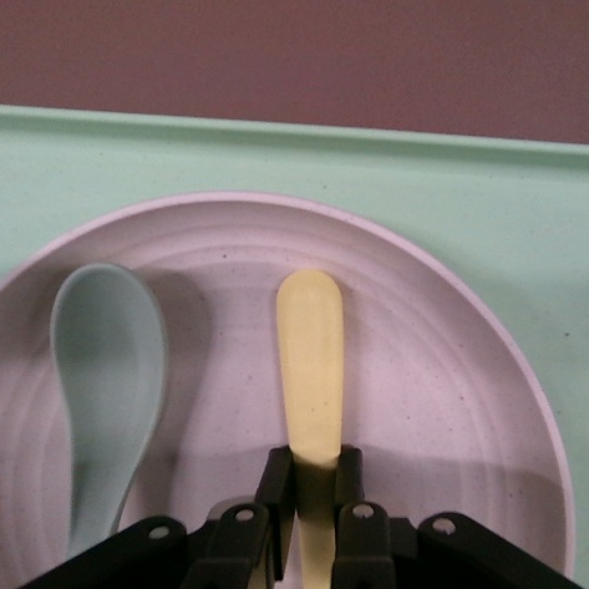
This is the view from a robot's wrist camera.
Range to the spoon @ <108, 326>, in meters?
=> About 0.148 m.
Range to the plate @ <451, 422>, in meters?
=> About 0.162 m.
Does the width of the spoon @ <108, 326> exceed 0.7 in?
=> Yes
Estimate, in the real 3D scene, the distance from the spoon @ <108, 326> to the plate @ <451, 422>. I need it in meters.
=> Straight line: 0.114 m.
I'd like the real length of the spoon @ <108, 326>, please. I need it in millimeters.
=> close to 75 mm
